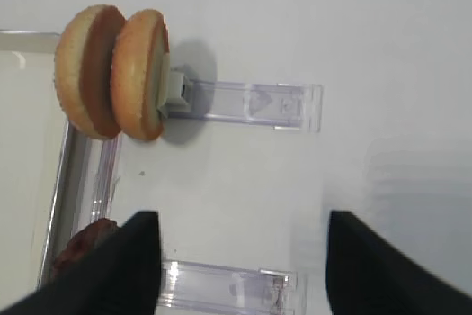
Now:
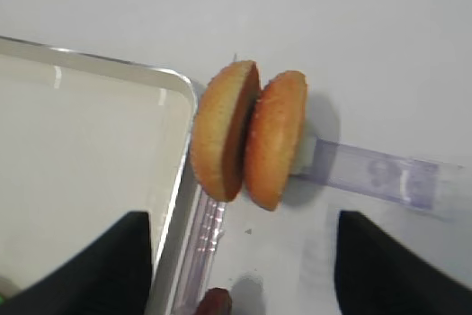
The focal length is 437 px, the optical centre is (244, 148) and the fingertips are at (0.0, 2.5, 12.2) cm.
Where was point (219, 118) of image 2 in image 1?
[71, 52]
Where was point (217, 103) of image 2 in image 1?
[68, 39]
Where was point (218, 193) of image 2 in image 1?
[88, 127]
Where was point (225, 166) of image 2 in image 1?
[86, 97]
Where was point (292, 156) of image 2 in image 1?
[144, 80]
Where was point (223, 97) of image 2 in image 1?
[74, 33]
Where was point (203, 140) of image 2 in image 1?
[61, 75]
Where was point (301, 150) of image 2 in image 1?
[164, 81]
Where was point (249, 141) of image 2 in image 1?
[110, 75]
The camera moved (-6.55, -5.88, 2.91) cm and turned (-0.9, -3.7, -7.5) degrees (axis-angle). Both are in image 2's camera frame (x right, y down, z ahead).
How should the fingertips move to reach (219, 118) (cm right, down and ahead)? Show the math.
In image 1: (71, 52)
Lens distortion: small
Corrected for the turn = (71, 52) rotated by (0.9, 3.7, 7.5) degrees = (116, 27)
Parallax in x = 116 - 219 = -103 px
Pixels from centre = 116 - 244 = -128 px
Depth = (focal length · move right - pixels from centre · move ahead) / parallax = (437 · (-6.55) - (-128) · 2.91) / (-103) = (-2862.35 - (-372.48)) / (-103) = -2489.87 / (-103) = 24.2 cm
Right of the camera = (x - centre x) · depth / focal length = (219 - 244) · 24.2 / 437 = -1.4 cm
Down from the camera = (y - centre y) · depth / focal length = (118 - 148) · 24.2 / 437 = -1.7 cm
From the fingertips = (right, down, depth) - fingertips = (-1.4, -1.7, 24.2) - (0.0, 2.5, 12.2) = (-1.4, -4.2, 12.0) cm
Between the fingers? no
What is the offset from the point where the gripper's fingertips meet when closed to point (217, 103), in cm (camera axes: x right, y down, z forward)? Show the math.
In image 1: (68, 39)
Lens distortion: small
Corrected for the turn = (68, 39) rotated by (0.9, 3.7, 7.5) degrees = (115, 14)
Parallax in x = 115 - 217 = -102 px
Pixels from centre = 115 - 244 = -129 px
Depth = (focal length · move right - pixels from centre · move ahead) / parallax = (437 · (-6.55) - (-129) · 2.91) / (-102) = (-2862.35 - (-375.39)) / (-102) = -2486.96 / (-102) = 24.4 cm
Right of the camera = (x - centre x) · depth / focal length = (217 - 244) · 24.4 / 437 = -1.5 cm
Down from the camera = (y - centre y) · depth / focal length = (103 - 148) · 24.4 / 437 = -2.5 cm
From the fingertips = (right, down, depth) - fingertips = (-1.5, -2.5, 24.4) - (0.0, 2.5, 12.2) = (-1.5, -5.0, 12.2) cm
Between the fingers? no
